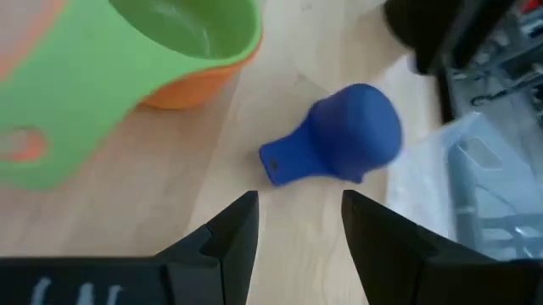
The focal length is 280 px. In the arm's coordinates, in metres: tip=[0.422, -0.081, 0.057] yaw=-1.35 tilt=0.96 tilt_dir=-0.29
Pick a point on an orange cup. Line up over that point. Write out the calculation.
Orange cup: at (189, 91)
Where the gripper would land: (230, 224)
Offset right in the image: about -0.040 m
Offset up in the image: about 0.057 m
Image right, in the arm's axes = (cos(yaw), sin(yaw)) = (cos(-1.35), sin(-1.35)) = (0.219, -0.976)
Image up, in the arm's axes = (-sin(yaw), cos(yaw)) = (0.976, 0.219)
Move = offset right * image right + offset up * image up = -0.040 * (0.219, -0.976) + 0.057 * (0.976, 0.219) = (0.047, 0.052) m
New position = tip + move = (0.422, -0.081) + (0.047, 0.052) = (0.469, -0.029) m
Length of the move = sqrt(0.047^2 + 0.052^2) = 0.070 m
Lined up before the move (within 0.02 m)? 0.070 >= 0.02, so no
